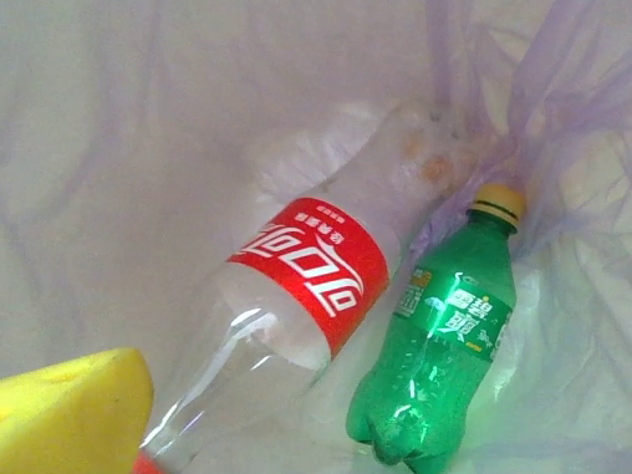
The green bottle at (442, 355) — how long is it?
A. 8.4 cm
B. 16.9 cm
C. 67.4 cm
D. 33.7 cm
B
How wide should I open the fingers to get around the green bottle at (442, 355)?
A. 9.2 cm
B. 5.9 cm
B
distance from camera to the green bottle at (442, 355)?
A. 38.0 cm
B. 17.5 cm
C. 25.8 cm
C
